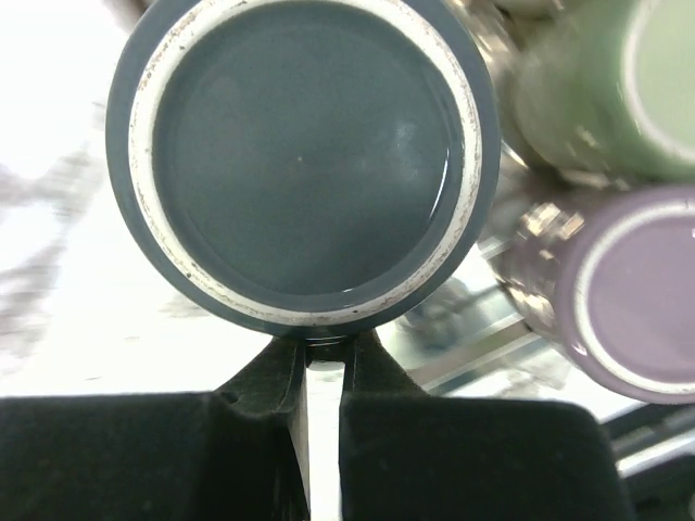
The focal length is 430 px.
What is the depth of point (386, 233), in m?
0.103
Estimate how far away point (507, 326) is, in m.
0.253
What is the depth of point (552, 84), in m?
0.170
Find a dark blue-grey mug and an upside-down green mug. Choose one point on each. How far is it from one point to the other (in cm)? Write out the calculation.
Dark blue-grey mug: at (299, 152), depth ≈ 9.7 cm
Upside-down green mug: at (619, 88), depth ≈ 13.6 cm
Offset in the image plane ≈ 10.4 cm
Depth offset = 13.6 - 9.7 = 3.9 cm
Straight-line distance = √(offset in the image plane² + depth offset²) = √(10.4² + 3.9²) = 11.1 cm
